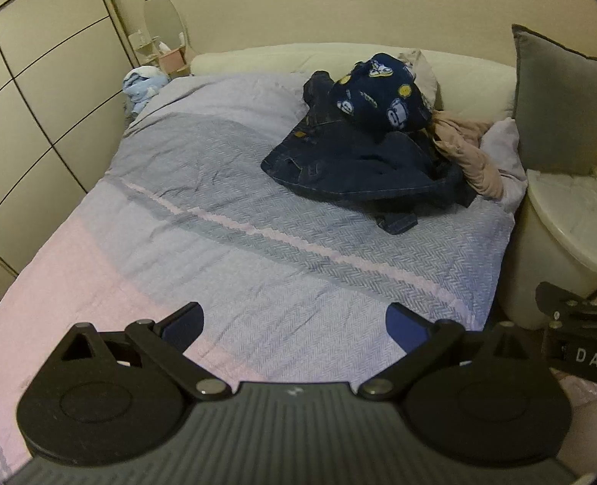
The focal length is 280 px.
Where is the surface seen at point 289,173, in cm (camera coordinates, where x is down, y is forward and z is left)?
(-15.9, 64.7, 2.2)

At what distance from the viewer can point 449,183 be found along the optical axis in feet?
1.762

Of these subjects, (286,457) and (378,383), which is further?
(378,383)

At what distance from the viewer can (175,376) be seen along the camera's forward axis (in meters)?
0.066

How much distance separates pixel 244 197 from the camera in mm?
741

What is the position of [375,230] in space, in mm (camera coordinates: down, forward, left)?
(-26, 586, -161)

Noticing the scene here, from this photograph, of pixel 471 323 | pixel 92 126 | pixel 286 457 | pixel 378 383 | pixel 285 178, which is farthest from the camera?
pixel 92 126

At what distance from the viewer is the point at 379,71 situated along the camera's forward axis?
49.8cm

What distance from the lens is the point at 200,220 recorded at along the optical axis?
0.736 meters

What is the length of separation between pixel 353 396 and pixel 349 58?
0.981 m

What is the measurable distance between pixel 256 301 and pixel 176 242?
1.008 feet

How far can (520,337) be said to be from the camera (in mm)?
72

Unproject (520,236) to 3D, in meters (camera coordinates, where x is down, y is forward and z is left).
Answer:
(-0.024, 0.702, -0.702)

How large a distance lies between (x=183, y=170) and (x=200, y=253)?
34.8cm

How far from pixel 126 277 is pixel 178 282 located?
0.192 meters

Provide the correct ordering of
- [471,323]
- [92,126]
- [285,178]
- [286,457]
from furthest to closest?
[92,126], [285,178], [471,323], [286,457]

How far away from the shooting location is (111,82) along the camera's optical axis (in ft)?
5.008

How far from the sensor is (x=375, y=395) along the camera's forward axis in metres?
0.060

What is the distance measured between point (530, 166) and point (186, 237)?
0.998 m

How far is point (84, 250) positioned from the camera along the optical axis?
0.805m

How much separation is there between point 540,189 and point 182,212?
1030mm

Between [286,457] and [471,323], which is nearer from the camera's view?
[286,457]
